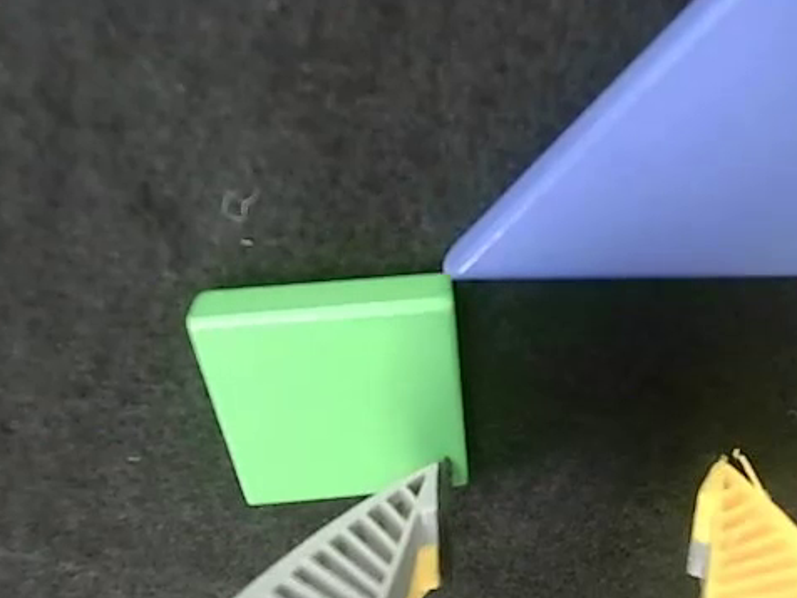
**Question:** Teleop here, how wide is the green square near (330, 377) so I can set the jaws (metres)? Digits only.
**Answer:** 0.035

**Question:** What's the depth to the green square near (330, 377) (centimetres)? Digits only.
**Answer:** 10.7

